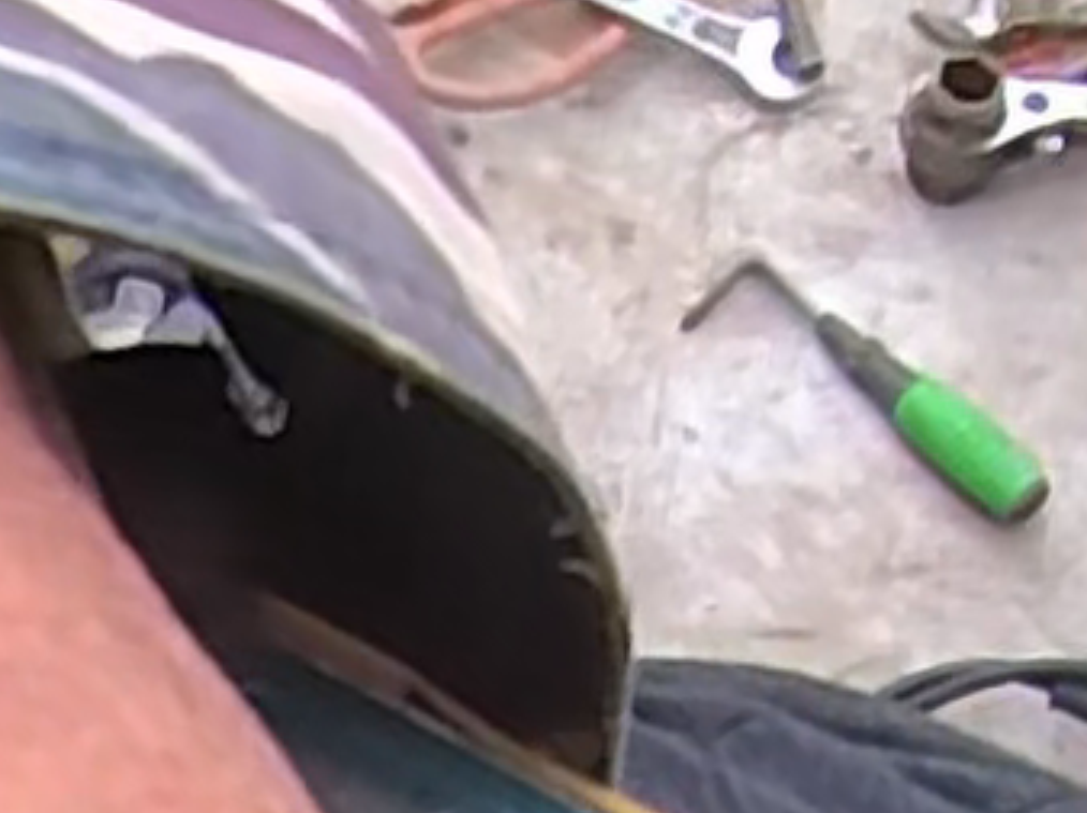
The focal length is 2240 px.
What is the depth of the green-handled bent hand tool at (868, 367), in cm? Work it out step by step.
Edge pixels: (707, 284), (1048, 494)
Physical span parallel to the image plane ≈ 13.3 cm
Span in pixels = √((1048 - 707)² + (494 - 284)²) = 400 px
Depth = focal length × physical span / span in pixels = 2240 × 13.3 / 400 = 74.5 cm
